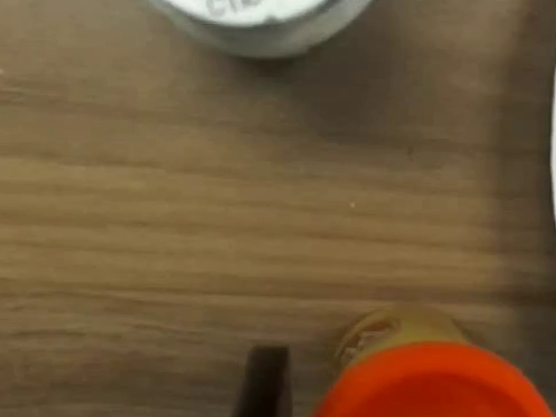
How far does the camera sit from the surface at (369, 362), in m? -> around 0.151 m
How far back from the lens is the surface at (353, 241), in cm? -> around 20.2 cm
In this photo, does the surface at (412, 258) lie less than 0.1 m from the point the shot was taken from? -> no
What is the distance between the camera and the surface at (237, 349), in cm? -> around 20.8 cm
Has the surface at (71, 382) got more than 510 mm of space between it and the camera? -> no
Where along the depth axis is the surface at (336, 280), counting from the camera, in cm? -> around 20.4 cm
